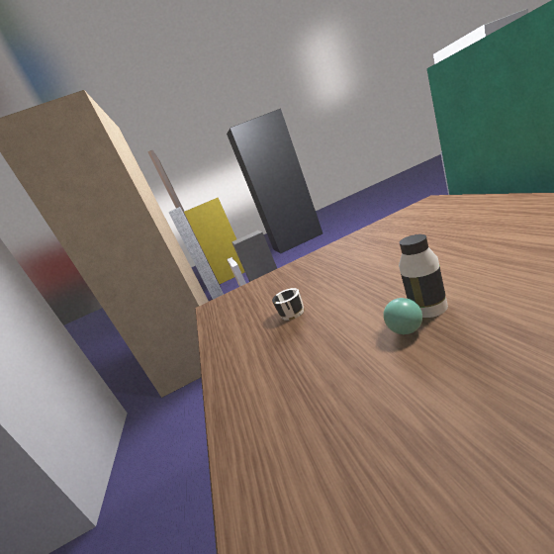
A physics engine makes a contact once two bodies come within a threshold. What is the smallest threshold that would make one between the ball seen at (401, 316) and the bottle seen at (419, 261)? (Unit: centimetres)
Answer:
0.9
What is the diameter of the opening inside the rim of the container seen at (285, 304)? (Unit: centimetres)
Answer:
3.9
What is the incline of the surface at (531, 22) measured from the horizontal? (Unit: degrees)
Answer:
90
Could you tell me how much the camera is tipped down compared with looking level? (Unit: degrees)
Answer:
19
